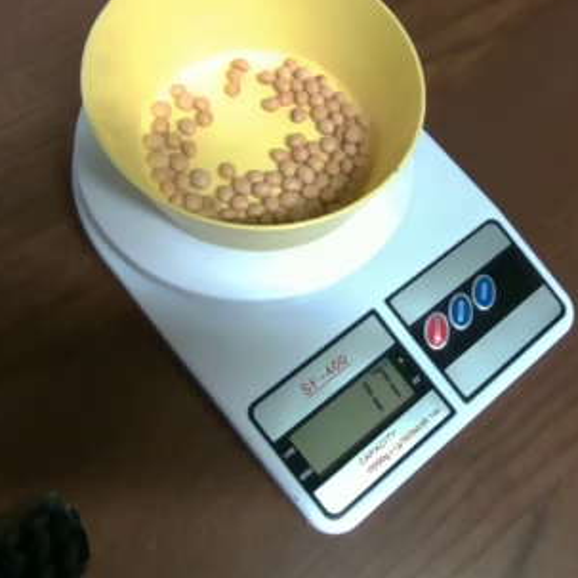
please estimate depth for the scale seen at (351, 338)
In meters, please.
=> 0.255 meters from the camera.
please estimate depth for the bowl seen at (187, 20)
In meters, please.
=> 0.242 meters from the camera.
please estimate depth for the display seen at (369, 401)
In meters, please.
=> 0.251 meters from the camera.
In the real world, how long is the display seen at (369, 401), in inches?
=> 2.0 inches, roughly.
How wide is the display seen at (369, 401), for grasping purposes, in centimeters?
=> Around 1.9 centimeters, I'd say.
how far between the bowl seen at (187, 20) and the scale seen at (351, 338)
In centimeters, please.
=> The distance is about 14.2 centimeters.
